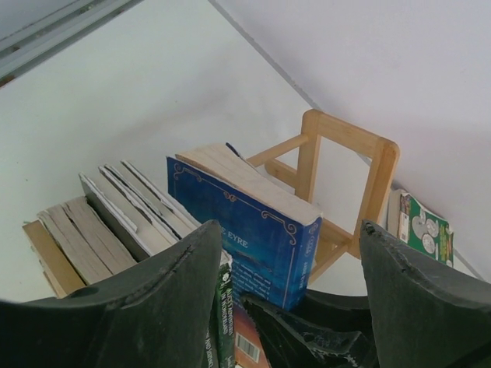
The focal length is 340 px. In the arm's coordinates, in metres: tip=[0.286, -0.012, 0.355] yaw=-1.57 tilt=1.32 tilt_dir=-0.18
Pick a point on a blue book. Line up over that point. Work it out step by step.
Blue book: at (251, 242)
Going straight down, the gripper lands at: (125, 286)
Offset right in the image ≈ 0.043 m
Offset up in the image ≈ 0.019 m
Image right, in the arm's axes = (cos(yaw), sin(yaw)) = (cos(-1.57), sin(-1.57)) = (0.001, -1.000)
Image up, in the arm's axes = (-sin(yaw), cos(yaw)) = (1.000, 0.001)
Move = offset right × image right + offset up × image up = 0.043 × (0.001, -1.000) + 0.019 × (1.000, 0.001) = (0.019, -0.043) m
Goal = tip + move = (0.286, -0.012) + (0.019, -0.043) = (0.305, -0.055) m
Distance to move = √(0.019² + (-0.043)²) = 0.047 m
Lined up to begin with (within 0.02 m)? 0.047 ≥ 0.02, so no
